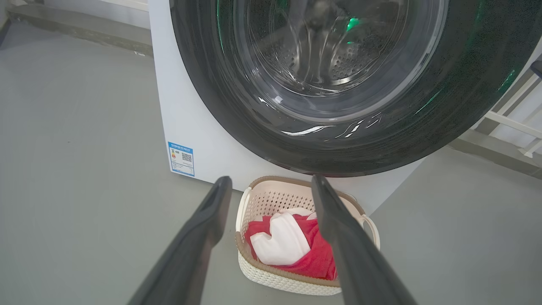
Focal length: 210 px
Q1. How much farther from the camera is the blue label sticker at (x=181, y=159) than pixel (x=164, y=67), in cm? Leave out the unit.
A1. 15.3

Q2. What distance is pixel (x=479, y=291) from the camera at, in cm? Leave out the unit.
A2. 51.8

Q3. Between the basket at (x=275, y=281) and the blue label sticker at (x=181, y=159), how far is it, in cm? Leave out the unit.
A3. 36.6

Q4. What's the depth of pixel (x=449, y=121) in this frame, in cm? Leave out the unit.
A4. 30.3

Q5. Determine the distance from pixel (x=194, y=156) to pixel (x=129, y=244). In cm, please. Leave out the unit.
A5. 23.7

Q6. Does the gap between the lens and the basket at (x=275, y=281) exceed 27 cm?
A6. yes

Q7. Need to know the nearer one: pixel (x=365, y=162) or pixel (x=129, y=244).
A7. pixel (x=365, y=162)

Q8. Which one's nearer, pixel (x=112, y=109) or pixel (x=194, y=156)?
A8. pixel (x=194, y=156)

